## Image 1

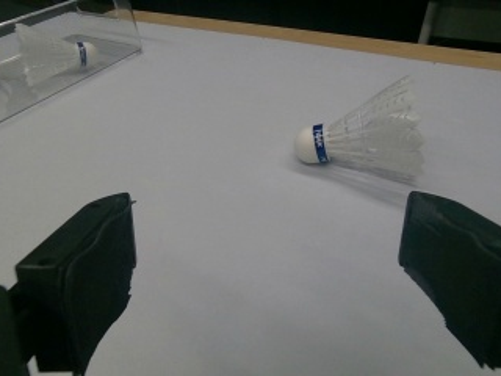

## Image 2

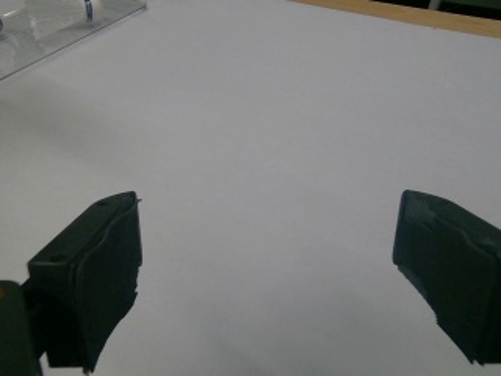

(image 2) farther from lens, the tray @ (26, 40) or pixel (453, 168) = The tray @ (26, 40).
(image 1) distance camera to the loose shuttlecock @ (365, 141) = 8.3 inches.
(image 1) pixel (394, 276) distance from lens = 6.9 inches.
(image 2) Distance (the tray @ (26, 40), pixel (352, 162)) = 14.9 inches.
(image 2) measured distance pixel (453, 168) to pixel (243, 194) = 5.4 inches.
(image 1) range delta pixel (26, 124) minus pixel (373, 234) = 4.4 inches.
